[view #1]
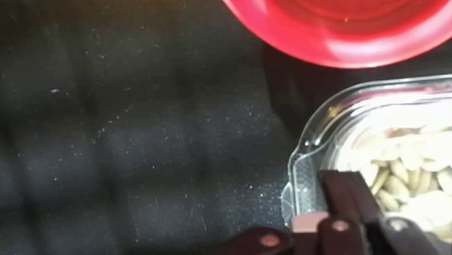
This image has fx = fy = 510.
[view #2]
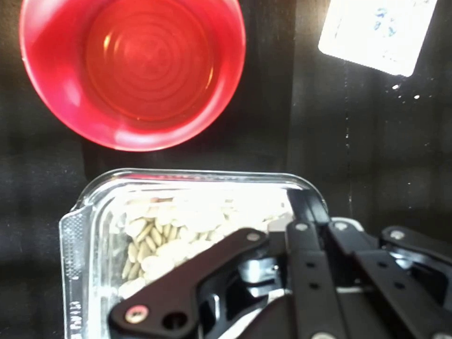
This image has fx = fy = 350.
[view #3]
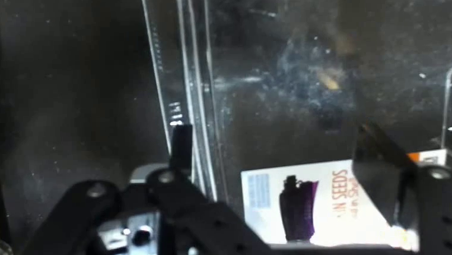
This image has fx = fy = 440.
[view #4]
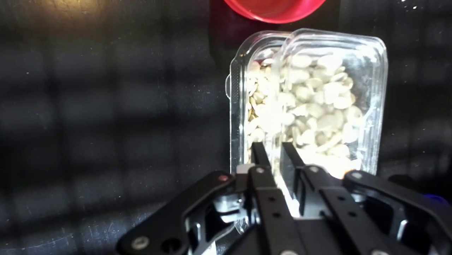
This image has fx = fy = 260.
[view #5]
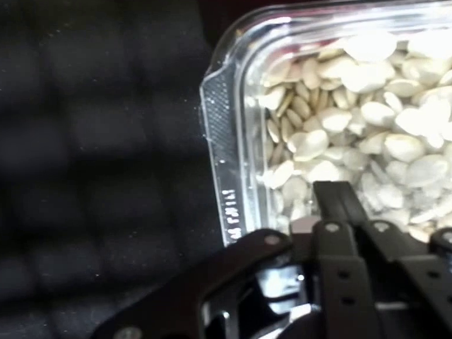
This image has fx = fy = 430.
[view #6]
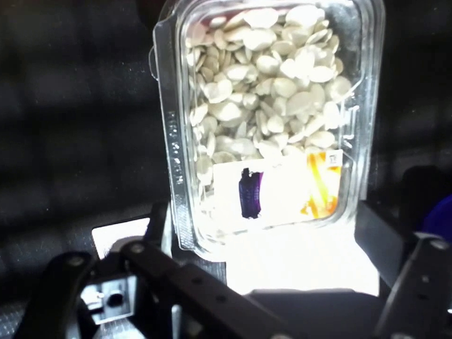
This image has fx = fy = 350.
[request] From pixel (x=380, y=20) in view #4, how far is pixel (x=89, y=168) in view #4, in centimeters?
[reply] Close to 35.5 centimetres.
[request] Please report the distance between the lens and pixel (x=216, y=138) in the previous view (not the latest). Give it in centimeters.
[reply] It's roughly 19.2 centimetres from the lens.
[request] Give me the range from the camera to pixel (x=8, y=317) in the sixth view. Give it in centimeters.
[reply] Looks like 30.7 centimetres.
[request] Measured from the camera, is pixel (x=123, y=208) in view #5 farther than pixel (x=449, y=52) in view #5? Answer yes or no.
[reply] yes
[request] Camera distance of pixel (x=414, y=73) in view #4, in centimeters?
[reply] Maybe 32.3 centimetres.
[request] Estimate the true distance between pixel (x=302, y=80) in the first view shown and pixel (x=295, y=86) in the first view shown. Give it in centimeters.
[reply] Roughly 0.4 centimetres.
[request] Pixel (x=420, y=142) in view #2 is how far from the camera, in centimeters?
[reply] Depth: 26.1 centimetres.
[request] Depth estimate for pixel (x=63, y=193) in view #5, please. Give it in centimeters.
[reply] Roughly 27.8 centimetres from the viewpoint.
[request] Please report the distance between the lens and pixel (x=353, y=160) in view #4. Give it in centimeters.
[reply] Close to 25.5 centimetres.
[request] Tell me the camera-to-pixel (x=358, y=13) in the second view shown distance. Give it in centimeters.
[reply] Close to 24.5 centimetres.
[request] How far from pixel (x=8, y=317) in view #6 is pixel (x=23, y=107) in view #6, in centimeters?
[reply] Estimated: 20.0 centimetres.
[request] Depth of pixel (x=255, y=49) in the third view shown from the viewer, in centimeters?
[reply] It's roughly 17.2 centimetres from the lens.
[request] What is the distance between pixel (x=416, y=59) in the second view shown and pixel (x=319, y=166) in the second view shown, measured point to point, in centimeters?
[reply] I get 10.7 centimetres.
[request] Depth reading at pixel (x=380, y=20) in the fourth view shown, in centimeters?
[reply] 29.9 centimetres.
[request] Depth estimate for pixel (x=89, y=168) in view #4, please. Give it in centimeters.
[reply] 25.6 centimetres from the camera.
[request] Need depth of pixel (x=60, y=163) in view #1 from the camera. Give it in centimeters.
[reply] 27.8 centimetres or so.
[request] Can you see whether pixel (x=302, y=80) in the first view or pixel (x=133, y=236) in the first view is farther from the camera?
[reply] Pixel (x=133, y=236) in the first view.
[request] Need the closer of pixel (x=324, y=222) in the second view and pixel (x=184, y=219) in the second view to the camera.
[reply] Pixel (x=324, y=222) in the second view is closest.
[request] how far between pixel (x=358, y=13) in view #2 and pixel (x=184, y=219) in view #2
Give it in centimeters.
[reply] Roughly 19.1 centimetres in a straight line.
